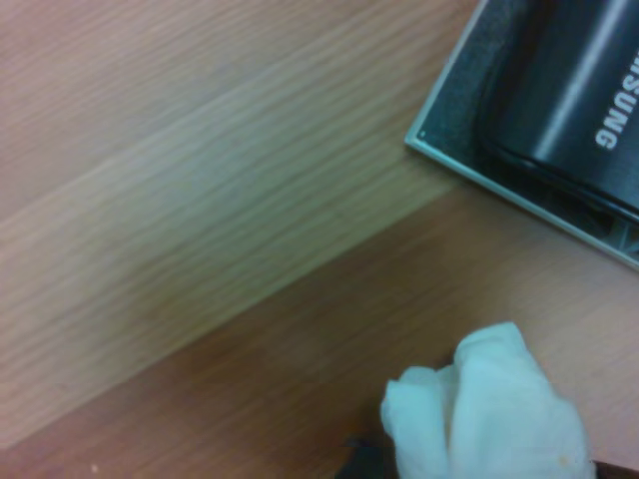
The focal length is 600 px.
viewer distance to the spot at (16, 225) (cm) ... 12.8
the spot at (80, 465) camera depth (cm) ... 13.6
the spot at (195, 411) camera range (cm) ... 13.6
